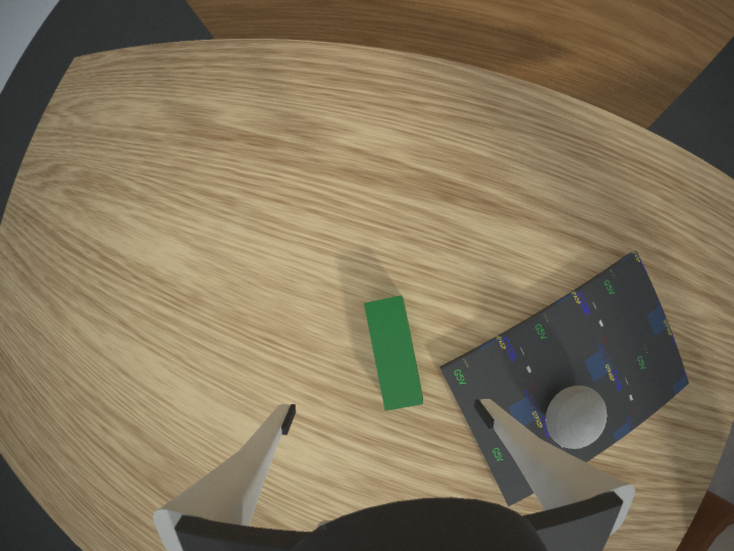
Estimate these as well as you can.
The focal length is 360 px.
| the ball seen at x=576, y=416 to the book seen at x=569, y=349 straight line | 2.2 inches |
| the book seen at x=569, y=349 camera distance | 8.8 inches |
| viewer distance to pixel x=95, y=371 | 11.6 inches |
